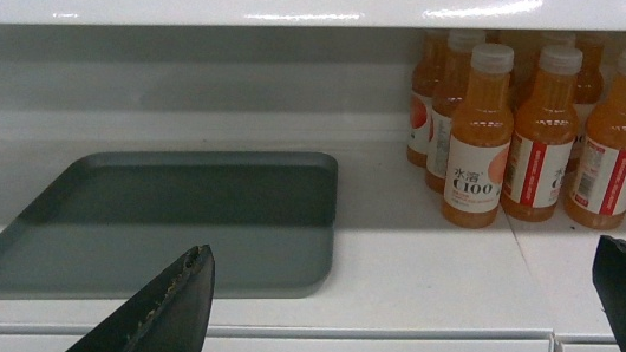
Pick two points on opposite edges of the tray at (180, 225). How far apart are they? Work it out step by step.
Real size: about 34.9 cm
Opposite edges: (8, 225), (332, 225)
Apparent size = 332 - 8 = 324 px
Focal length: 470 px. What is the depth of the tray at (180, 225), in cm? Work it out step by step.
Depth = focal length * real size / apparent size = 470 * 34.9 / 324 = 50.6 cm
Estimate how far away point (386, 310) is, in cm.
41.7
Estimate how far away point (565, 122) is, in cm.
47.7
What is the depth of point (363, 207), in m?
0.549
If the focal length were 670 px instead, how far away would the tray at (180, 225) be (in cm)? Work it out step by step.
Depth = focal length * real size / apparent size = 670 * 34.9 / 324 = 72.2 cm
